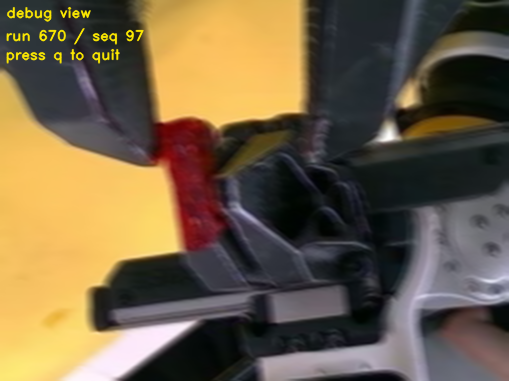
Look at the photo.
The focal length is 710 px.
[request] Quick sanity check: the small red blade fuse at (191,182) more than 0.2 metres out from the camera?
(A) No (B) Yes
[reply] A
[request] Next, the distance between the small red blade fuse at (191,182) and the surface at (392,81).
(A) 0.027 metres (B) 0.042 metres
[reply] B
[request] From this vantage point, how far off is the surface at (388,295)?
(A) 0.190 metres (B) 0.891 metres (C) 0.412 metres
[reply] A
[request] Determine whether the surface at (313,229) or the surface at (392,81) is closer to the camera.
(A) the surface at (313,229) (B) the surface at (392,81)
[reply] B
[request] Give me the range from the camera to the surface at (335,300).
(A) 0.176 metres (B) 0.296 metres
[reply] A
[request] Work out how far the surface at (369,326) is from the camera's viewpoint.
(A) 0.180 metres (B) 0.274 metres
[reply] A
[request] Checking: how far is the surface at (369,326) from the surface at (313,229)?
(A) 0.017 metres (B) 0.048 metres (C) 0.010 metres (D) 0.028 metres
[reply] B
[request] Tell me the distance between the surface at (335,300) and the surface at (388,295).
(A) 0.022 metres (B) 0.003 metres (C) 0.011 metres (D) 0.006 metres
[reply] A
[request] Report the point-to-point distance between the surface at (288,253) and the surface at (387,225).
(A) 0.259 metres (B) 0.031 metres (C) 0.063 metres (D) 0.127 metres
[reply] C
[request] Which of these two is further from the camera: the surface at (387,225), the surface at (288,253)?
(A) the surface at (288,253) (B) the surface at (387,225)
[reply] B
